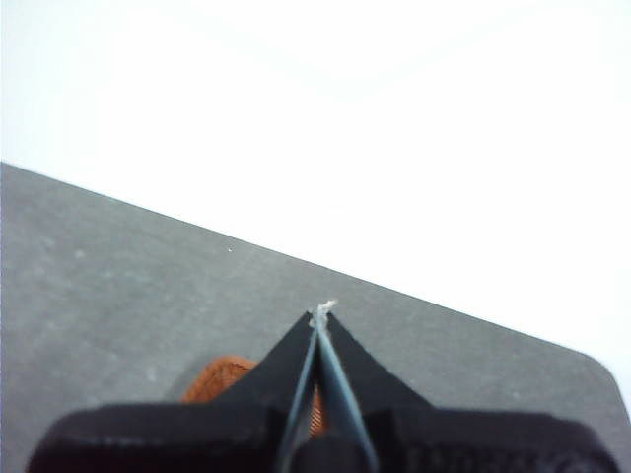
The depth at point (361,265) is 853 millimetres.
A straight line from point (385,330) to point (288,231) would be 264 millimetres long.
From the viewpoint of this photo, point (281,236) is 872 millimetres away.
With point (38,437) set to zero depth, point (385,330) sits at 264 millimetres.
The distance between the camera and point (288,231) comes out to 861 millimetres.
For point (355,382) versus point (233,309), the deeper object is point (233,309).
Measured point to point, point (281,236) and point (38,437) are 497 millimetres apart.
